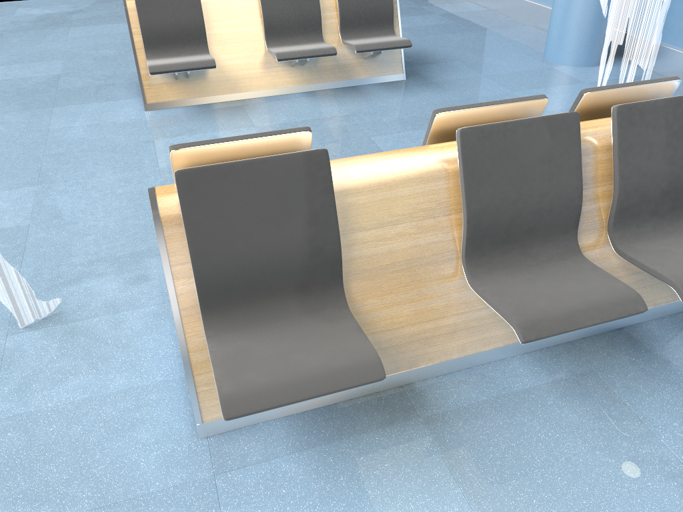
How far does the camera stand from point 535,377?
7.49ft

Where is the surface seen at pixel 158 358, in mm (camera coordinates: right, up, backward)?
(-743, -416, -2401)

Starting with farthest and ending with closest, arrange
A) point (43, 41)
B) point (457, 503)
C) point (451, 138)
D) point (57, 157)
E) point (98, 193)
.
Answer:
point (43, 41)
point (57, 157)
point (98, 193)
point (451, 138)
point (457, 503)

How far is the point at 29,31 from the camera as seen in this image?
7.06 m

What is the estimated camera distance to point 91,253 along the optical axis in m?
3.05

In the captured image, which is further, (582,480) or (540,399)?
(540,399)

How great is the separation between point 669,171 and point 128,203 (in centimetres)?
280

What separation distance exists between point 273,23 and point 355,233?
3.38 meters

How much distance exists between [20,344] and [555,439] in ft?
7.05

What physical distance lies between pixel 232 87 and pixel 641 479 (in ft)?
13.6

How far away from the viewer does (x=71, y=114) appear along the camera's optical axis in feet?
15.5

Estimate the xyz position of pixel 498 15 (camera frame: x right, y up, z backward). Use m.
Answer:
(1.98, 3.04, -7.45)

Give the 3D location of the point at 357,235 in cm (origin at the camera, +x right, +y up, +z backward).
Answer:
(6, 7, -208)

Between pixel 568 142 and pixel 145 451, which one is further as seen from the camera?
pixel 568 142

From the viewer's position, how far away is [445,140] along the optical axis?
7.63 feet

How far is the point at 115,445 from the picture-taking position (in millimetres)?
2044

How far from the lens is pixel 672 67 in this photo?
206 inches

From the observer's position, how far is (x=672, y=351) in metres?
2.40

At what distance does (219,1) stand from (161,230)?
3.51 metres

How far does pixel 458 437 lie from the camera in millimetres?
2055

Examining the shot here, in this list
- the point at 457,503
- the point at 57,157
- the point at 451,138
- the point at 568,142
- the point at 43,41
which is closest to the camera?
the point at 457,503

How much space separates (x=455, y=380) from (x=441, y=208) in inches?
26.4

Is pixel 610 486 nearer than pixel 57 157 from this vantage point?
Yes
